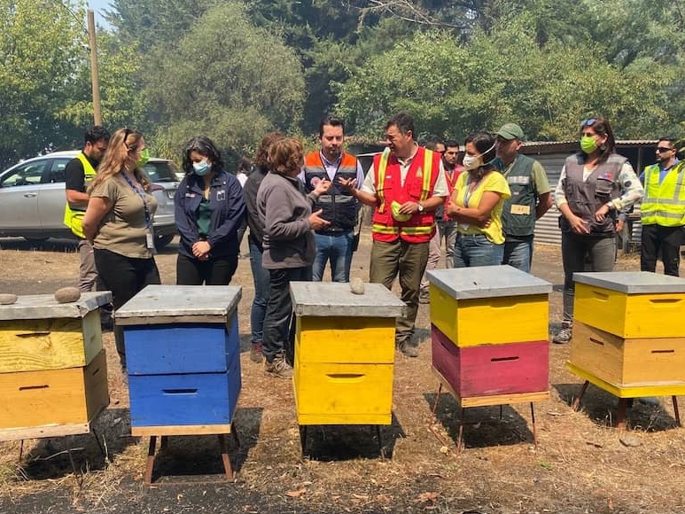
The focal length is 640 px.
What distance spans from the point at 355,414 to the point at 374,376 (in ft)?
0.85

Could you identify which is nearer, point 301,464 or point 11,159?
point 301,464

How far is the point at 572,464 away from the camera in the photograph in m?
4.00

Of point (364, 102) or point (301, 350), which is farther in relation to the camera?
point (364, 102)

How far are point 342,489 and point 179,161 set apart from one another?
2941 cm

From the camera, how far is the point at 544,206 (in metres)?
6.11

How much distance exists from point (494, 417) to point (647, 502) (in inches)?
55.2

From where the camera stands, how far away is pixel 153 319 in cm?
336

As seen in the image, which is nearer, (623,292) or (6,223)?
(623,292)

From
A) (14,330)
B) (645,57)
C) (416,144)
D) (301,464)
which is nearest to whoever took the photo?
(14,330)

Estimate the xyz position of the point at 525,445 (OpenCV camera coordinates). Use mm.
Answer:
(1241, 1276, 4289)

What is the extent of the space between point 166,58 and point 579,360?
3423 cm

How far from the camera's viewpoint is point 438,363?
177 inches

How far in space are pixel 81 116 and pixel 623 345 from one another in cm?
3143

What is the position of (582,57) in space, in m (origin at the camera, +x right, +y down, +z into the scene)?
(9.17, -7.62, 24.95)

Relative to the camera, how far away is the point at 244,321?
7694mm

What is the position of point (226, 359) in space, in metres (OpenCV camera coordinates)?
(-0.65, 0.57, 3.53)

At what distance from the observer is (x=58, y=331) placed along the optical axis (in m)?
3.41

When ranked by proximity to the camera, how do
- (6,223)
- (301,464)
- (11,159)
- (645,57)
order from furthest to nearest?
(11,159) → (645,57) → (6,223) → (301,464)

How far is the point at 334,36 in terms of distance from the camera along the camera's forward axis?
39282mm

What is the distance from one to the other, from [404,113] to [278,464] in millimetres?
3073

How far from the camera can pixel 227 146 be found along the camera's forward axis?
103 feet

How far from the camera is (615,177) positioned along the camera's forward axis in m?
5.82
